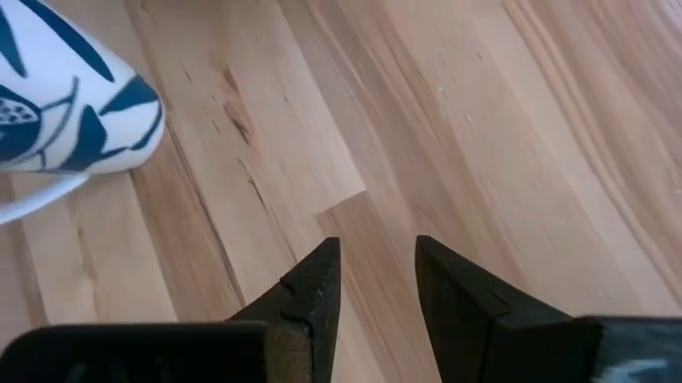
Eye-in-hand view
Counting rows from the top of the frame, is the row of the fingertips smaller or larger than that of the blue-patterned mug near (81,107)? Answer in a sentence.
The row number is larger for the fingertips.

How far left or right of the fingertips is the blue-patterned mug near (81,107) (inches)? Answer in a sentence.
The lateral offset of the blue-patterned mug near (81,107) from the gripper fingertips is 5 in to the left.

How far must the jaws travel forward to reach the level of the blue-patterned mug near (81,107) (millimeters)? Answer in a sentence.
In the pointing direction, the distance still to close between the jaws and the blue-patterned mug near (81,107) is 62 mm.

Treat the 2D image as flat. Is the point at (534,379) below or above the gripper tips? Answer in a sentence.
The point at (534,379) appears below the gripper tips in the 2D image.

